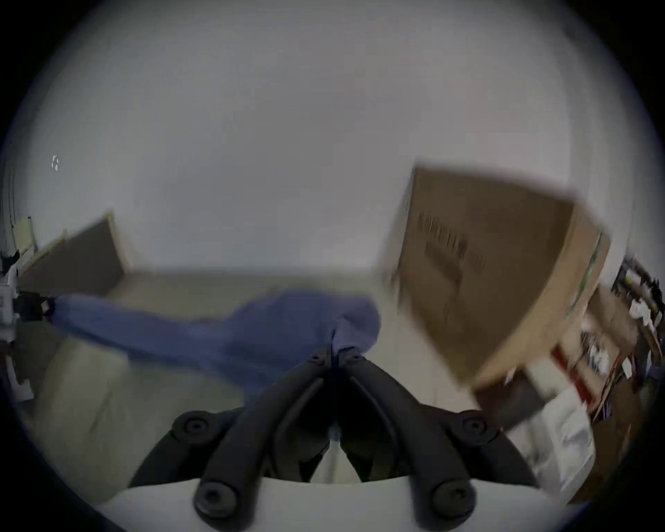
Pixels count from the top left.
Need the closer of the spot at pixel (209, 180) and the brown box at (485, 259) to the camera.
the brown box at (485, 259)
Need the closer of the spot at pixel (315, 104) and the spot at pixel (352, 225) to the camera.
the spot at pixel (315, 104)
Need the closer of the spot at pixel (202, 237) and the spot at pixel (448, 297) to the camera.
the spot at pixel (448, 297)
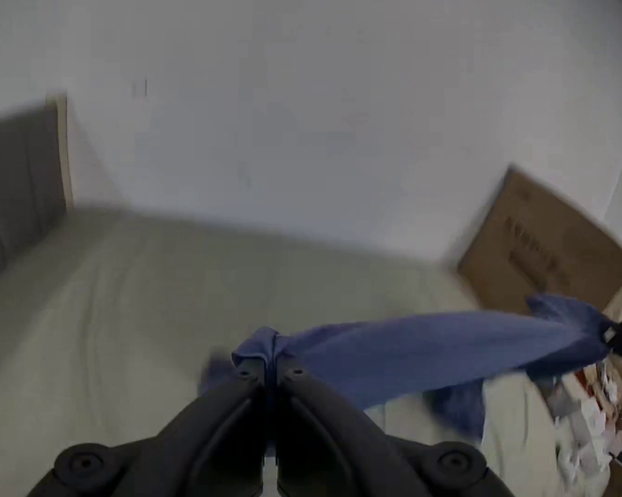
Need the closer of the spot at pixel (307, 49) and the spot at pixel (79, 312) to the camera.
the spot at pixel (79, 312)
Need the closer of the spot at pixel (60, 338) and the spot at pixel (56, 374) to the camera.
the spot at pixel (56, 374)
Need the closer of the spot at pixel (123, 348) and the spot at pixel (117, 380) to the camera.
the spot at pixel (117, 380)
